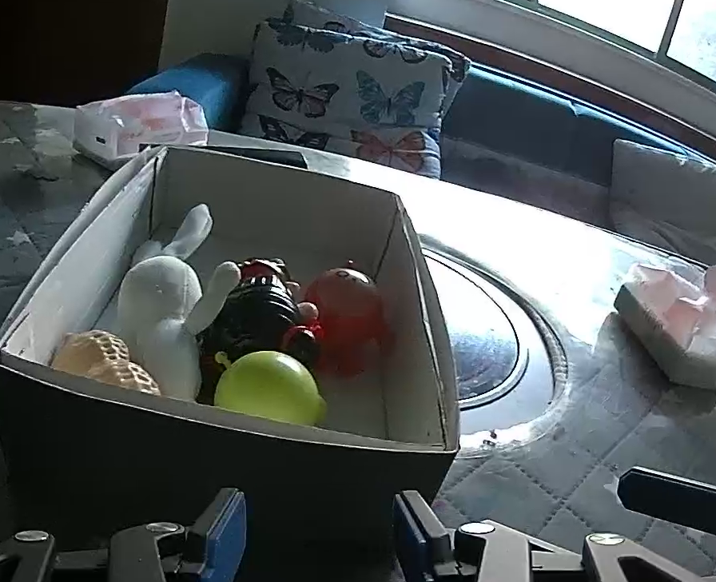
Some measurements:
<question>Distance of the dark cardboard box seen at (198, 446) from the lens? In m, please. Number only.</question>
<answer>0.208</answer>
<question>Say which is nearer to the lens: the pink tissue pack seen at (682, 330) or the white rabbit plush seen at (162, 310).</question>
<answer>white rabbit plush</answer>
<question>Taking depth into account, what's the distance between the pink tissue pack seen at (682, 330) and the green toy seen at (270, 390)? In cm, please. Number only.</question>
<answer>37.5</answer>
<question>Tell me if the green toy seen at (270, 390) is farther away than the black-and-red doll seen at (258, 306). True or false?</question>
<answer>False.</answer>
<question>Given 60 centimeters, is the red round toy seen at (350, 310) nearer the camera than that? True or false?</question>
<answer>True.</answer>
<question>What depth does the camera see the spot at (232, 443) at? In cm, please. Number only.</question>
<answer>20.6</answer>
